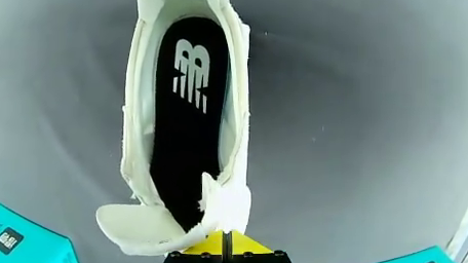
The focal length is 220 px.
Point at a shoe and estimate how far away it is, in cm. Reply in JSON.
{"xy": [185, 111], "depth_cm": 17.5}
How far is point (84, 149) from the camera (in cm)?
21.9
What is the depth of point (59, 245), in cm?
23.6
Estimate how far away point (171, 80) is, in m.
0.167
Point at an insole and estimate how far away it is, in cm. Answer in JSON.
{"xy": [194, 55], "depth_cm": 16.0}
